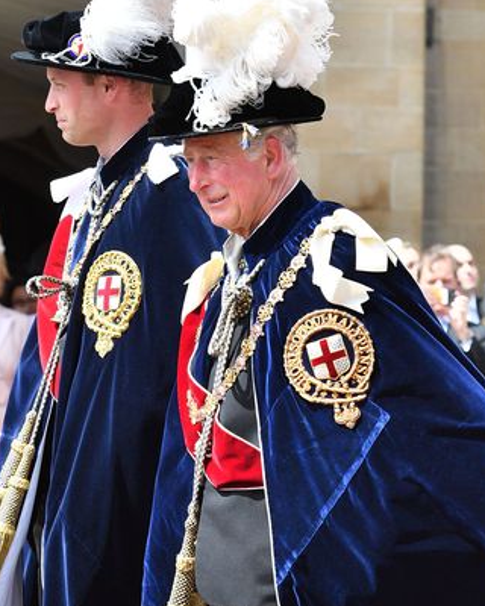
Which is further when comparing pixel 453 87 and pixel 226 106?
pixel 453 87

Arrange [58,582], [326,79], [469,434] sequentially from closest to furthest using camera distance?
[469,434] < [58,582] < [326,79]

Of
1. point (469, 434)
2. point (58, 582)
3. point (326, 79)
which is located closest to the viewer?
point (469, 434)

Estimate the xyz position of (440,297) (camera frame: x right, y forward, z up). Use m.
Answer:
(0.79, 7.53, 0.02)

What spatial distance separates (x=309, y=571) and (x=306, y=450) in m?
0.21

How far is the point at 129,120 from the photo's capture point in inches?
167

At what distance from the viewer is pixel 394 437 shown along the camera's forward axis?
10.7ft

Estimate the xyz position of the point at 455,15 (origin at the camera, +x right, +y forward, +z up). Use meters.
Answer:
(1.45, 12.95, 1.96)

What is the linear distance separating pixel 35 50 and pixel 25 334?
3.61 metres

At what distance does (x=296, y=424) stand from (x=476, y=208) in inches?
386

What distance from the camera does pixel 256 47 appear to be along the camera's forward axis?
132 inches

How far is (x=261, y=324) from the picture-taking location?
11.2ft

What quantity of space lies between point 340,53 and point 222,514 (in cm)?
815

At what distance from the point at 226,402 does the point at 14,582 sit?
0.97 m

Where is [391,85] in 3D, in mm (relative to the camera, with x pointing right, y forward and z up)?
(891, 11307, 1297)

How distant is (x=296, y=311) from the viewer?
336 centimetres

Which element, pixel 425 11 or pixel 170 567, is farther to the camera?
pixel 425 11

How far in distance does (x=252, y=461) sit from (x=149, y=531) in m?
0.47

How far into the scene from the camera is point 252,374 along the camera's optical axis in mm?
3406

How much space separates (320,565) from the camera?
326cm

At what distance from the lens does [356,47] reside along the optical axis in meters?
11.3

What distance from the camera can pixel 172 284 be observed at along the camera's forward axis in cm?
408
